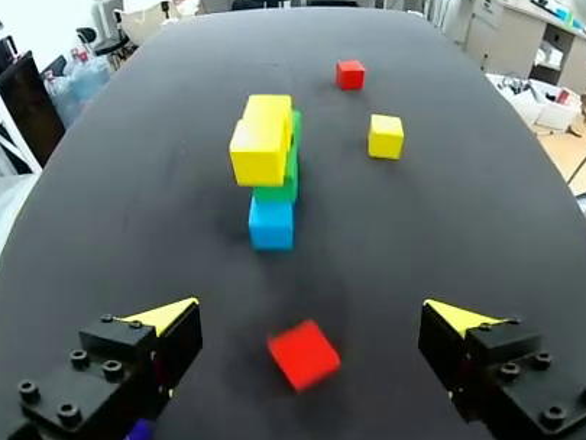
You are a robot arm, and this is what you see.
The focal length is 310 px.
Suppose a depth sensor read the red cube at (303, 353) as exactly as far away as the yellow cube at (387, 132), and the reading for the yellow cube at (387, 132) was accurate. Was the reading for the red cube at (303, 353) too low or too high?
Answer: too high
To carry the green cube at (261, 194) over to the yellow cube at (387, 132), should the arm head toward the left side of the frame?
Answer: no
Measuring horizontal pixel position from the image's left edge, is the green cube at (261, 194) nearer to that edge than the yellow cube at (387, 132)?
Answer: yes
